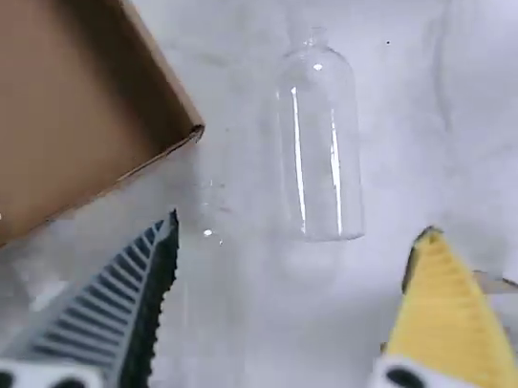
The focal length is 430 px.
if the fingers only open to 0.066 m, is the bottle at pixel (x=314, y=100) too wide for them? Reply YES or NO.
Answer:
NO
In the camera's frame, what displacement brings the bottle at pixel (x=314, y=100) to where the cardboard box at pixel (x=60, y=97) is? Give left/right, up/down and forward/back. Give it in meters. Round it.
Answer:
left 0.15 m, up 0.00 m, back 0.01 m
